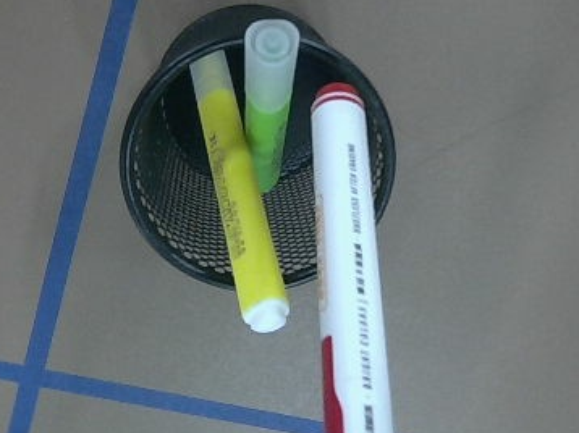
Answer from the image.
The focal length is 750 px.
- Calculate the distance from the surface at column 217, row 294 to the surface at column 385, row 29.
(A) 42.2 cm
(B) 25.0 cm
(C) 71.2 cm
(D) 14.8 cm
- D
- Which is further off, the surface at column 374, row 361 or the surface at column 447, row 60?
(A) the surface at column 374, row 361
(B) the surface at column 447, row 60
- B
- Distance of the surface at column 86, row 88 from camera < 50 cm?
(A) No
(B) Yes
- B
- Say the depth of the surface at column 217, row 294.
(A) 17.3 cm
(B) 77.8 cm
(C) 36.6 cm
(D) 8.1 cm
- C
